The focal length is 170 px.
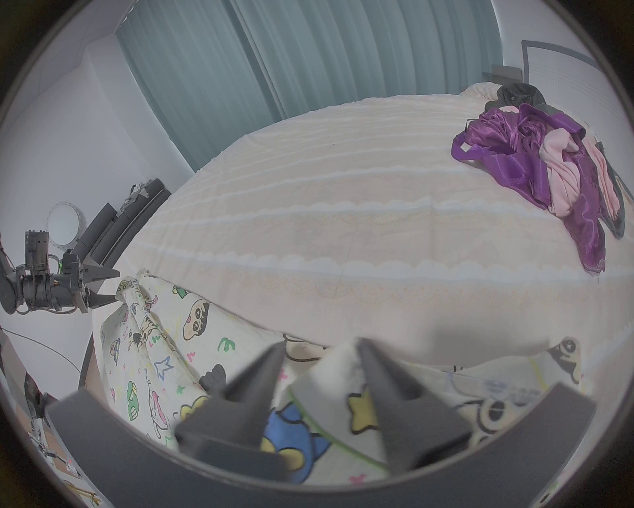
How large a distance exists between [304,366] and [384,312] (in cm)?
6.0

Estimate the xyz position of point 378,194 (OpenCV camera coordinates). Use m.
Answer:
(0.067, -0.064, 0.173)

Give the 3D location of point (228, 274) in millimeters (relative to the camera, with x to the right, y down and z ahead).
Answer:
(-92, 21, 166)

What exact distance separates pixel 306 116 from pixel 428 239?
928 mm

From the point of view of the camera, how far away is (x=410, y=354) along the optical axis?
0.254 ft

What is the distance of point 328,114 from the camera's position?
2.012 feet

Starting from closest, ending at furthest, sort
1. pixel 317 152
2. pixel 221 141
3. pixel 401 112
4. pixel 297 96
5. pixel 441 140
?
pixel 441 140, pixel 317 152, pixel 401 112, pixel 297 96, pixel 221 141

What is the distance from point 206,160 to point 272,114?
3.627 feet

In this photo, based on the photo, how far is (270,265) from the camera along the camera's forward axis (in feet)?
0.508

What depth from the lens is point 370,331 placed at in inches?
3.67

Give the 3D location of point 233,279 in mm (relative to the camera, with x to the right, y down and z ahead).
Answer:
(-83, 25, 160)

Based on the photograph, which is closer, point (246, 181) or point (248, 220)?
point (248, 220)

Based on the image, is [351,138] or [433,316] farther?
[351,138]

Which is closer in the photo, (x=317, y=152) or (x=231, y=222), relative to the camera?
(x=231, y=222)

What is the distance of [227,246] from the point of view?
19.8cm

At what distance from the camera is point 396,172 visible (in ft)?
0.625

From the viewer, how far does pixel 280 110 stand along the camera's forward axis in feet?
3.713

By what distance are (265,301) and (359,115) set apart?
628mm

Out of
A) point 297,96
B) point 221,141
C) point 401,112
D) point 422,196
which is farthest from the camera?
point 221,141

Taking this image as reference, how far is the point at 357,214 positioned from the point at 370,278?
0.239 feet

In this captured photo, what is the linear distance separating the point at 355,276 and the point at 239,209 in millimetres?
225

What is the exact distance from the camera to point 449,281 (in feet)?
0.308

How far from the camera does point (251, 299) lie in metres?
0.138
